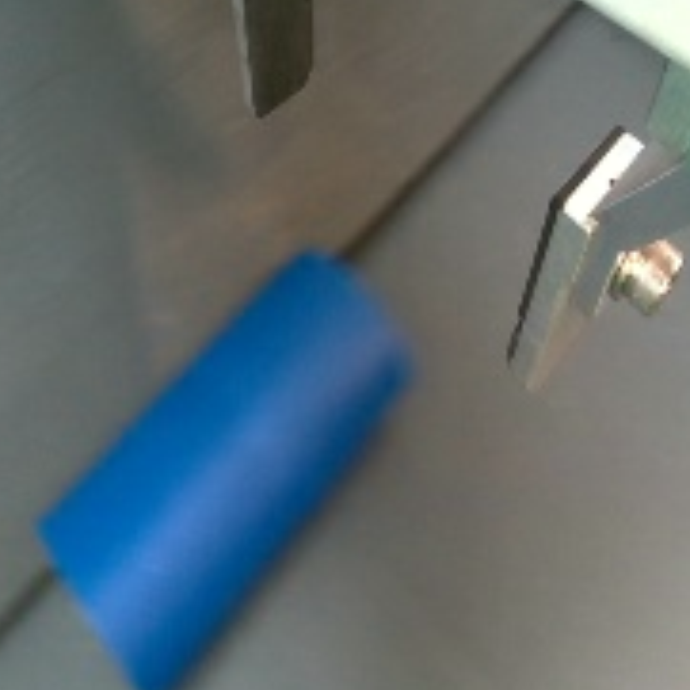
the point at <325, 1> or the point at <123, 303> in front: the point at <123, 303>
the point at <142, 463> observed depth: 15.9 centimetres
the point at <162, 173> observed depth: 19.0 centimetres
